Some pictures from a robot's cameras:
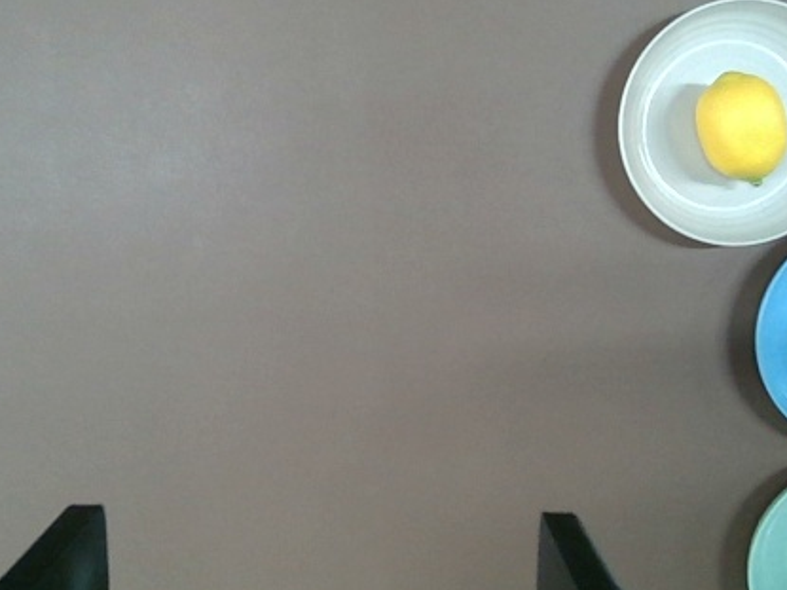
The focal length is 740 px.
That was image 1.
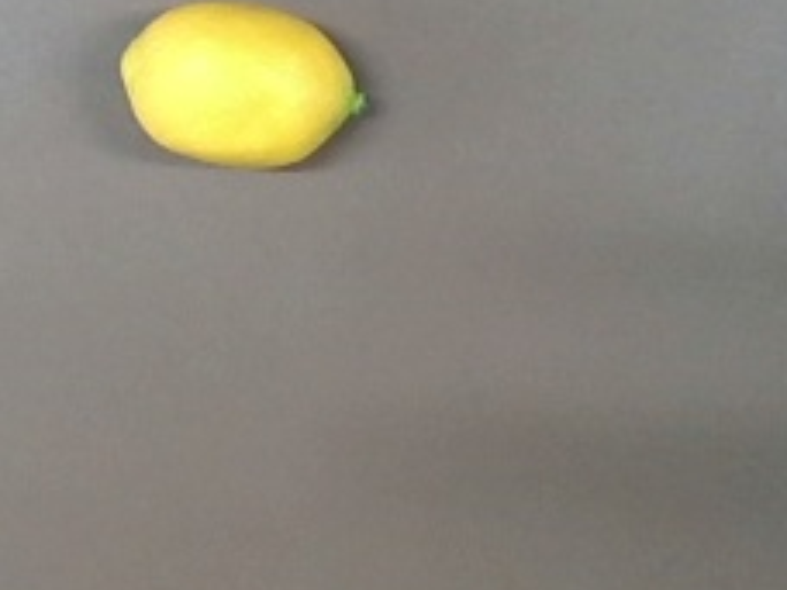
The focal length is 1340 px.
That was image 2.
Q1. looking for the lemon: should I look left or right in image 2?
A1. left

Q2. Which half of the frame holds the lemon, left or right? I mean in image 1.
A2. right

